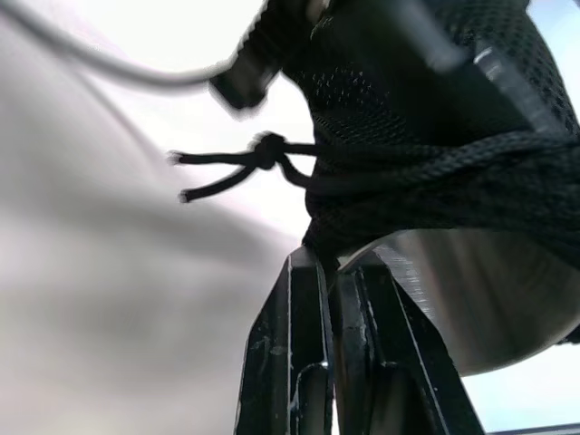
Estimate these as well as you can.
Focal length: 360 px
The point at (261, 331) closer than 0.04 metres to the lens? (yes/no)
No
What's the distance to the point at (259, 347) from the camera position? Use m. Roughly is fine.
Its depth is about 0.06 metres.
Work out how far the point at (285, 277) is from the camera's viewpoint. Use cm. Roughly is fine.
Somewhere near 8 centimetres.
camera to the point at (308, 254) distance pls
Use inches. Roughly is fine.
The camera is 3 inches from the point at (308, 254).
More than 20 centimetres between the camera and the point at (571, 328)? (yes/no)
No
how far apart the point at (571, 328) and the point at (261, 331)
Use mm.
Roughly 67 millimetres.
